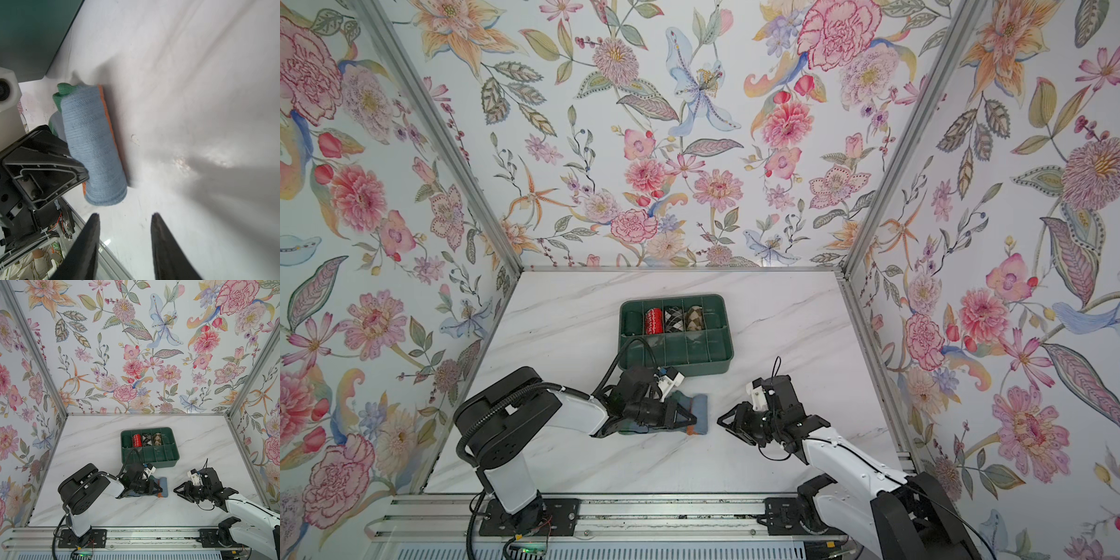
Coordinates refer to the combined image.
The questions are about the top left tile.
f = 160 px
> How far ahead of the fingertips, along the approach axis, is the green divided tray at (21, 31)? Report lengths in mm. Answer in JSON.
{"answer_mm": 112}
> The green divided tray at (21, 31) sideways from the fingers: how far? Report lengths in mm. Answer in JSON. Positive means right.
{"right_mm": -94}
